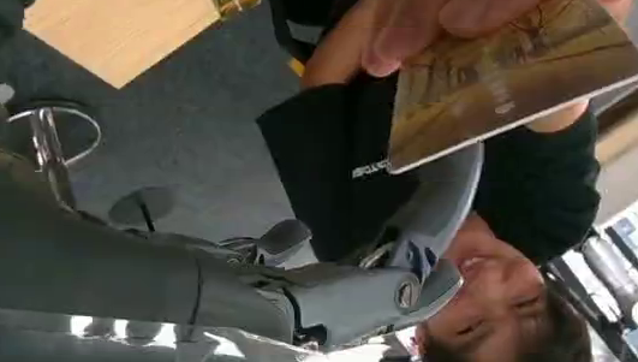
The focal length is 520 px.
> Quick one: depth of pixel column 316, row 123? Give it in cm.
78.4
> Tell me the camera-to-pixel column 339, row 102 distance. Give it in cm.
79.1
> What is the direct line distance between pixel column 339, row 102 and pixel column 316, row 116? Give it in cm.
4.1
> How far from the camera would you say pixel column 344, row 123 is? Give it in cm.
78.2
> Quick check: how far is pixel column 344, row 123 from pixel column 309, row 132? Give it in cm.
5.4
